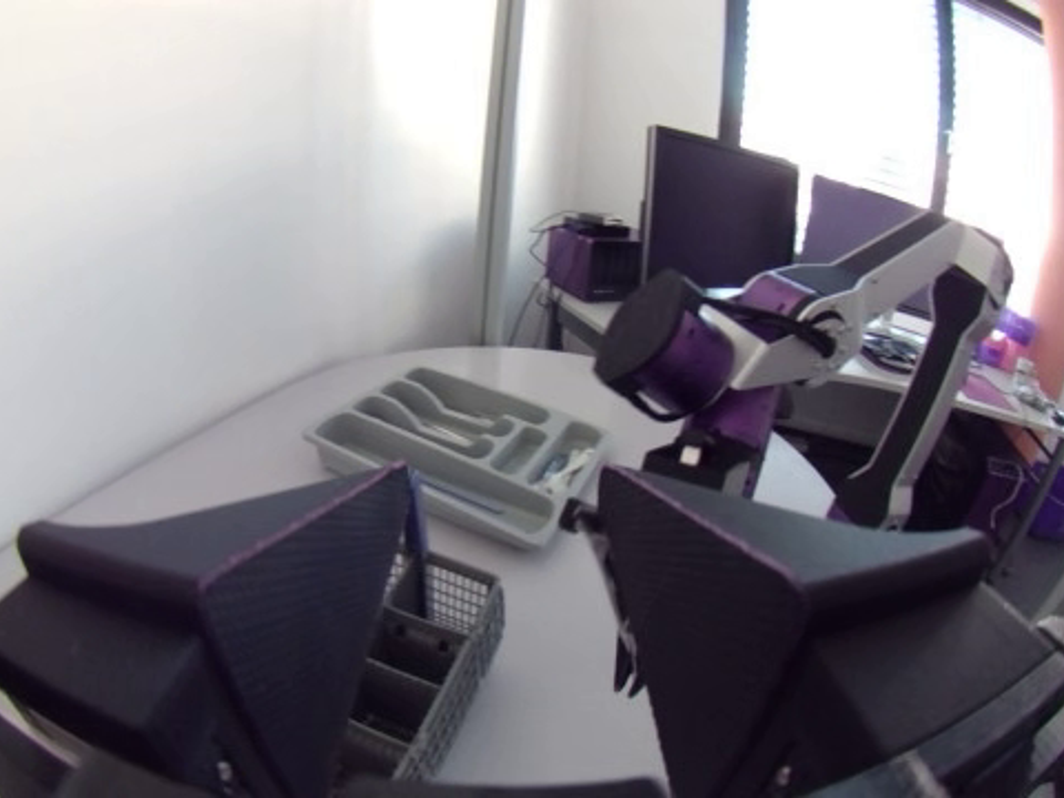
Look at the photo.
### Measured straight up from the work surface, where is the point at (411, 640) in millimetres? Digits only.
86

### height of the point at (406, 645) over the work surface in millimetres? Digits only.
78

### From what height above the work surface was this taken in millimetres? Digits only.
420

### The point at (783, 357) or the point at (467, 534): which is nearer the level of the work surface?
point at (467, 534)

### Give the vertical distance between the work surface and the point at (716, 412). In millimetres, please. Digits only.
296

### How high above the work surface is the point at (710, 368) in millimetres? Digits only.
325

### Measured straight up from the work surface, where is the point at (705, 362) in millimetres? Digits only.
328

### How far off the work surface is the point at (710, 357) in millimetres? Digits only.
330

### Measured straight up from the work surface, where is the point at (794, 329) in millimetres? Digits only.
348

